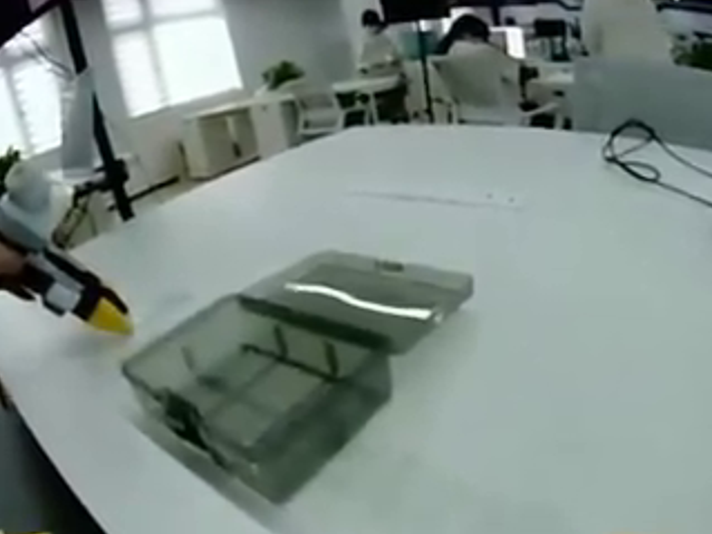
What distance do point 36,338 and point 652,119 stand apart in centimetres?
131.4

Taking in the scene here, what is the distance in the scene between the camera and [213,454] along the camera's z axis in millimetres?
260

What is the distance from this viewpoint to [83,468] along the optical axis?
0.279 m

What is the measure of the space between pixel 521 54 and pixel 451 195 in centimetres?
247.8

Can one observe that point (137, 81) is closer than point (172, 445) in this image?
No

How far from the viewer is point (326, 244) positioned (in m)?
0.582

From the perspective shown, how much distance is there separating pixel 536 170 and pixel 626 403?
57.7cm

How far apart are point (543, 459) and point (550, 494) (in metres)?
0.027

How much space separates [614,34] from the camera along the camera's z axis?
6.114 ft

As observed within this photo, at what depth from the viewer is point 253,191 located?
0.908 metres

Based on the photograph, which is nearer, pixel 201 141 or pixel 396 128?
pixel 396 128

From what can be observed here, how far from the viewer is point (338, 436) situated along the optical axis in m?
0.269

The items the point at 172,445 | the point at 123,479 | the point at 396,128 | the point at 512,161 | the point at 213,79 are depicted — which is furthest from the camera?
the point at 213,79

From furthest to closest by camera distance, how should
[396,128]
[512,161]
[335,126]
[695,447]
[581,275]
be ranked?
[335,126]
[396,128]
[512,161]
[581,275]
[695,447]

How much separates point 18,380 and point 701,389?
62.7 cm

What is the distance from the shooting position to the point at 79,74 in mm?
910

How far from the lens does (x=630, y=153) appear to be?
84.8cm

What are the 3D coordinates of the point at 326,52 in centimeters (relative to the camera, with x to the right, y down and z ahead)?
(-37.0, -303.5, 617.5)

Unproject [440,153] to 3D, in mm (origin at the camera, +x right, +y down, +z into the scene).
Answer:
(178, -242, 966)

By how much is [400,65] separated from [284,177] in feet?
12.112

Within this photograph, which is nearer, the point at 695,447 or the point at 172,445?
the point at 695,447

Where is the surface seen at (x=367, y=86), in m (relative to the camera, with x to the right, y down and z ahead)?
(0.102, -1.485, 3.674)

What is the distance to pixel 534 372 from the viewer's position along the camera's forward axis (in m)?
0.310
